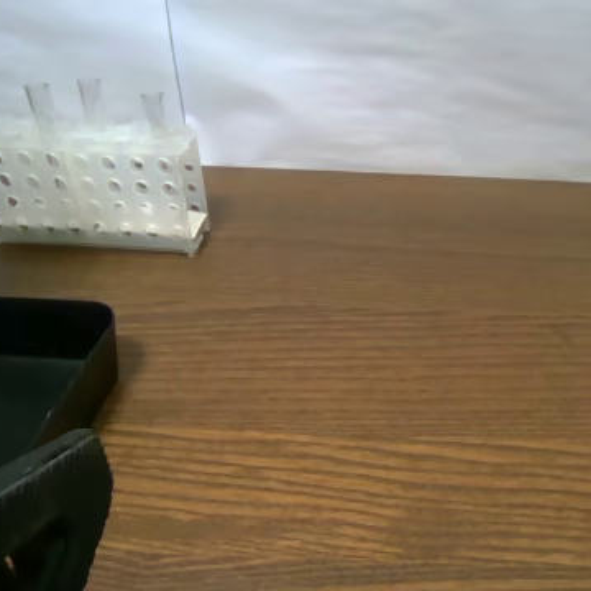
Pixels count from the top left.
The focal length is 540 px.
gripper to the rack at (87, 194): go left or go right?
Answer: Left for the rack at (87, 194).
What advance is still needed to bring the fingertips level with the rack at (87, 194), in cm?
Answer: Around 32.4 centimetres forward.
